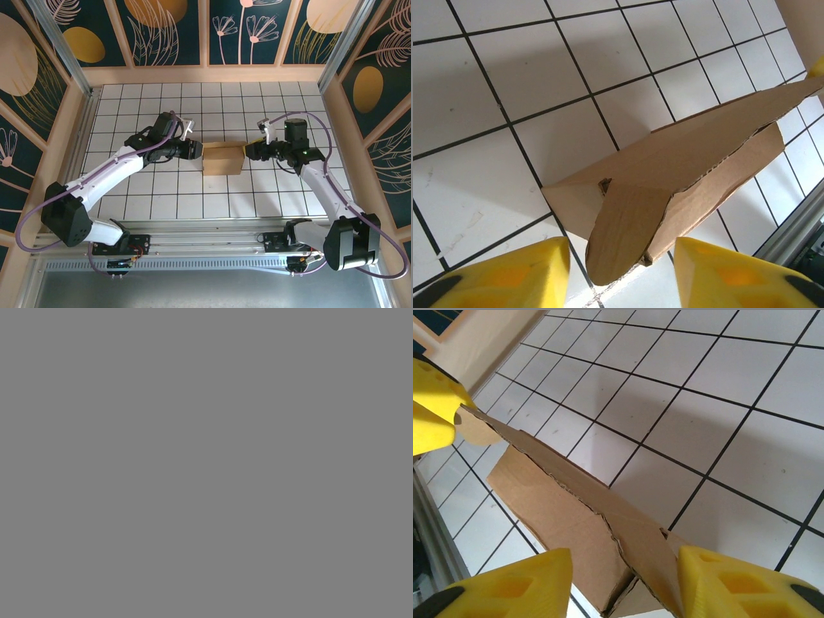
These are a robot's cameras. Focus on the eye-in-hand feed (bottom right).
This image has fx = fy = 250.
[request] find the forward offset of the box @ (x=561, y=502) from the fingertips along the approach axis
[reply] ~2.3 in
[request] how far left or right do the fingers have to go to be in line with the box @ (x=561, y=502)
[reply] 1.4 in to the left
